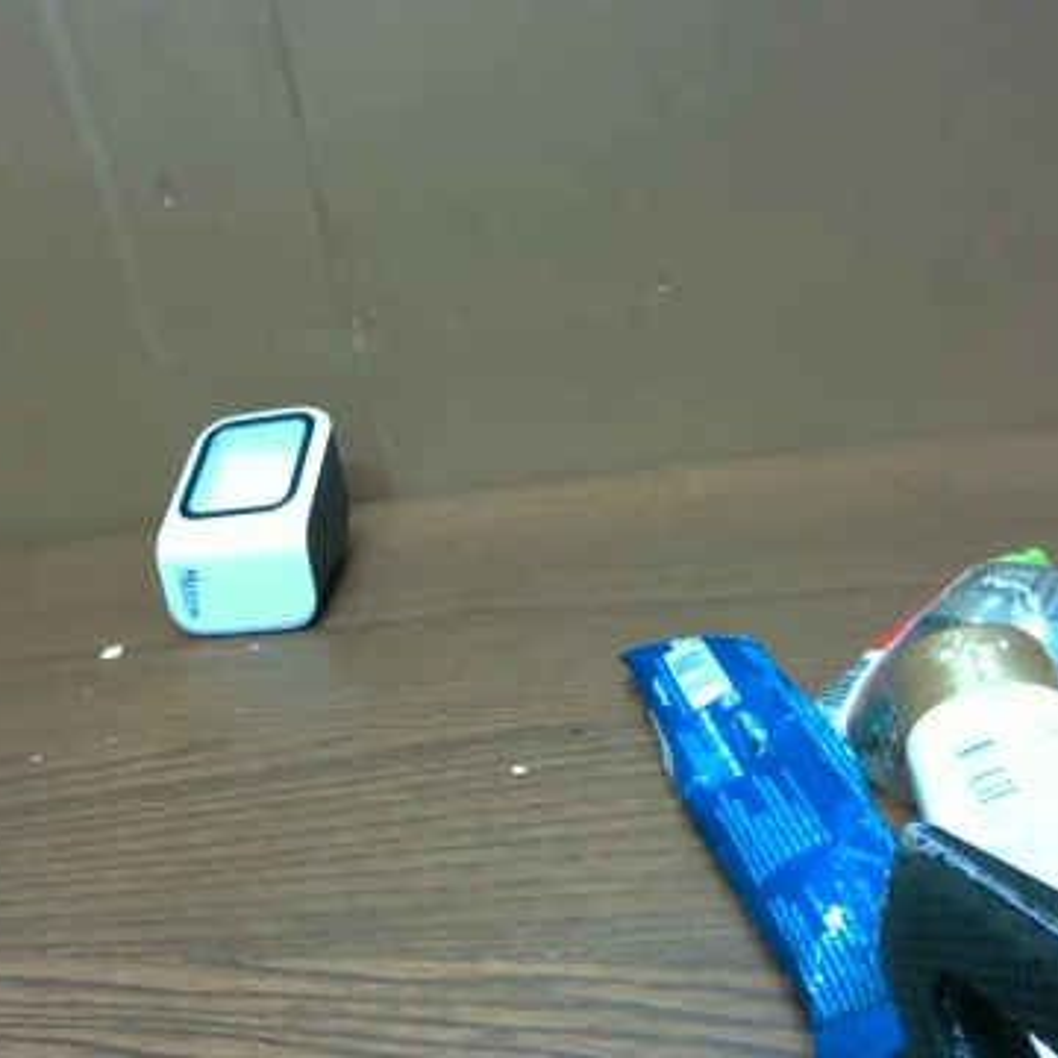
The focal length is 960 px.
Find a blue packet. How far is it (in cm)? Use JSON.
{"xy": [759, 762], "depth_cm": 32.0}
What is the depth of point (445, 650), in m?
0.477
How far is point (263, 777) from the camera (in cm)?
41.5
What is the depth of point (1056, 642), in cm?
30.8
